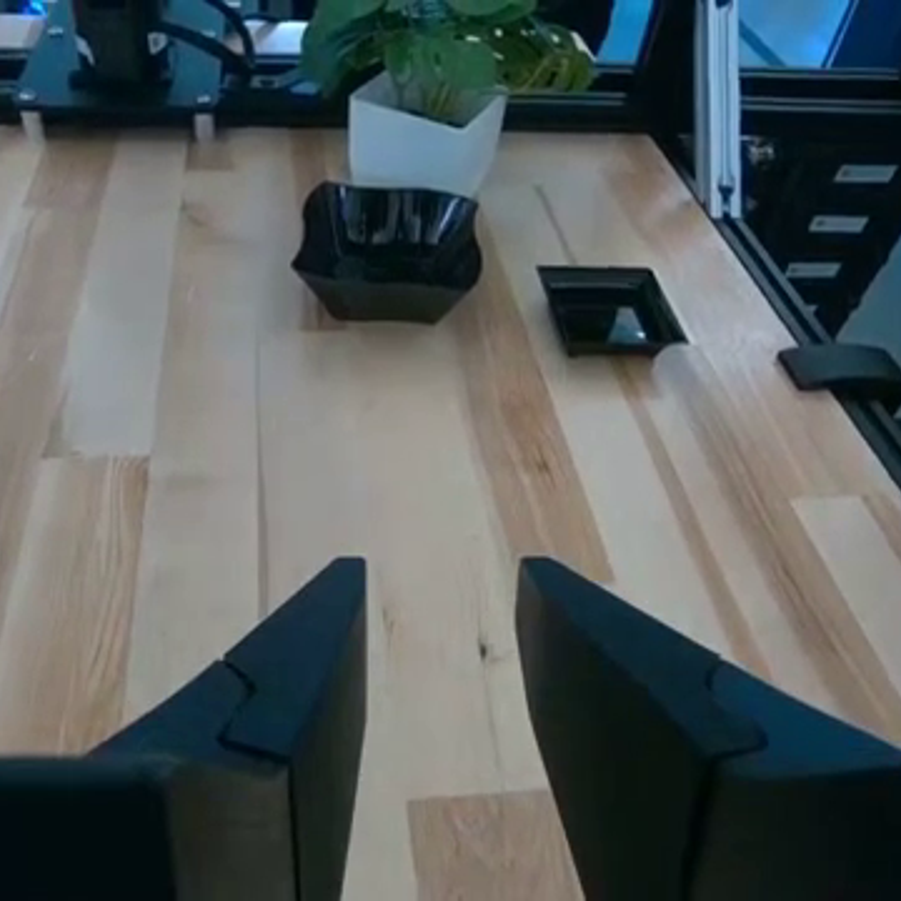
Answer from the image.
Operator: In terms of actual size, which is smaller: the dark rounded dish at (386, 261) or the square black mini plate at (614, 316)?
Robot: The square black mini plate
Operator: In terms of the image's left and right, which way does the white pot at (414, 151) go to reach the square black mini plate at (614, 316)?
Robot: Right
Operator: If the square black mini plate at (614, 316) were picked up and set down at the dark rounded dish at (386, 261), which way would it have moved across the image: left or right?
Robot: Left
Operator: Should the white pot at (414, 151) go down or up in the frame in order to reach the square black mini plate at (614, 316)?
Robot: Down
